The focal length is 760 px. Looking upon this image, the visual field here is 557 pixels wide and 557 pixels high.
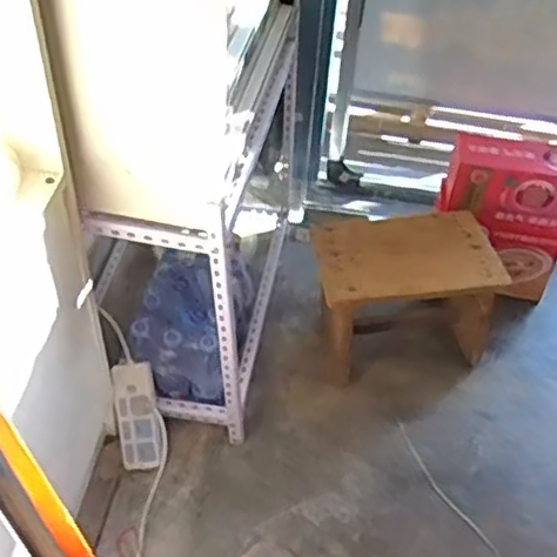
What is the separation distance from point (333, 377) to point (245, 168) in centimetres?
58.4

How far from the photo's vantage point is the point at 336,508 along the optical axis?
137.4cm

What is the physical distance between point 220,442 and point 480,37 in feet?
3.50

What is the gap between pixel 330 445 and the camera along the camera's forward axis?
145.6 cm

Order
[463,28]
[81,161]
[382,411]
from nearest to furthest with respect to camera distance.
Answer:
[81,161], [382,411], [463,28]

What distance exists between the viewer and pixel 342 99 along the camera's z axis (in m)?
2.03

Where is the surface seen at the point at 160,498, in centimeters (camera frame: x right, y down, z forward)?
(-21.0, 39.3, 136.8)

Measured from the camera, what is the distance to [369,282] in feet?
4.57

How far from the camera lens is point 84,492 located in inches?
54.93

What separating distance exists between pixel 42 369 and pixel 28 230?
46.6 centimetres

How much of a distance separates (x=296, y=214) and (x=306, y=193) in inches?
2.21

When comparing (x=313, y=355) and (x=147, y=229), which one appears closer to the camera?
(x=147, y=229)

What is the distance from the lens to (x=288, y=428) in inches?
58.11

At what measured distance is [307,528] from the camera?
1.35 meters

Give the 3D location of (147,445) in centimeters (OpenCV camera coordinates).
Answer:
(-23.5, 30.1, 137.9)

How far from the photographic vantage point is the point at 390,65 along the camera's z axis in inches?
66.14

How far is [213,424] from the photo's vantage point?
1.45m

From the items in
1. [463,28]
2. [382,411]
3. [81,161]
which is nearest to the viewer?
[81,161]

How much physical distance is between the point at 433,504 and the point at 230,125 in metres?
0.77

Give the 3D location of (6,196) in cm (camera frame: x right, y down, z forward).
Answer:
(-34.5, -10.4, 97.9)

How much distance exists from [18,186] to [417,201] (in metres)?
1.12

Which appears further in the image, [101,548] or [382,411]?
[382,411]

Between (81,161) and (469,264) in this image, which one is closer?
(81,161)
